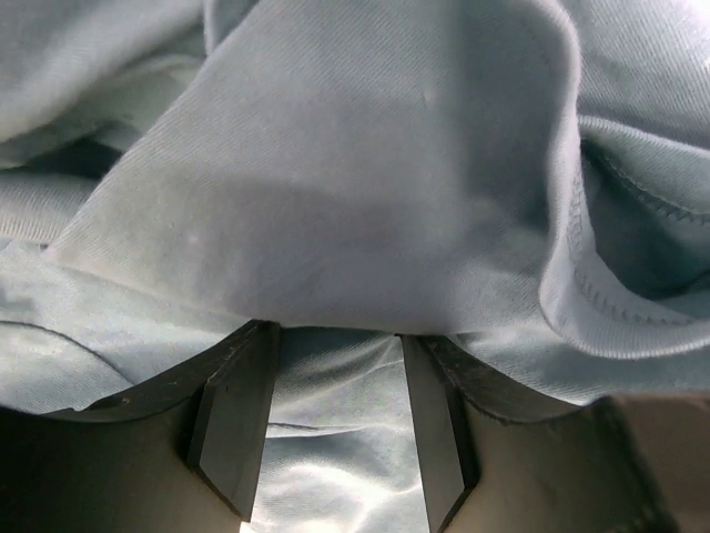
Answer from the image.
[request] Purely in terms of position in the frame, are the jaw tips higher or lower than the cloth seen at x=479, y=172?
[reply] lower
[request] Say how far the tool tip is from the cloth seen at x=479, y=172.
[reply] ~6.7 cm
